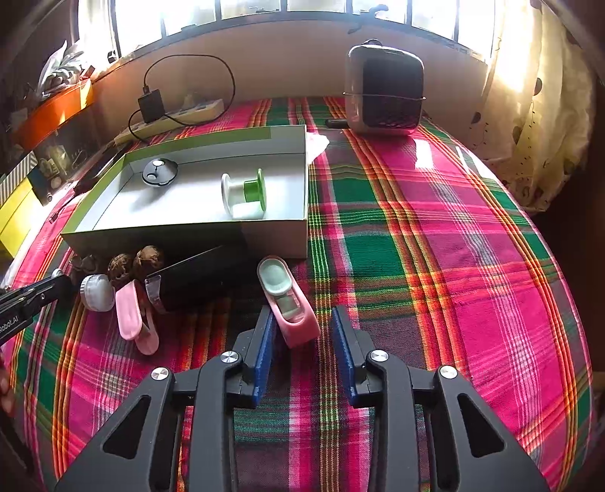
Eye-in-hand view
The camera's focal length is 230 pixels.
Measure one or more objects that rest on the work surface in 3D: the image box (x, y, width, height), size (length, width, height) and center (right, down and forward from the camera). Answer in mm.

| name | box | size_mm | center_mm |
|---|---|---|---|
| pink clip | [115, 280, 44, 75] | [41, 23, 24] | [-100, 45, 112] |
| pink clip | [257, 256, 63, 92] | [48, 17, 22] | [-9, 31, 122] |

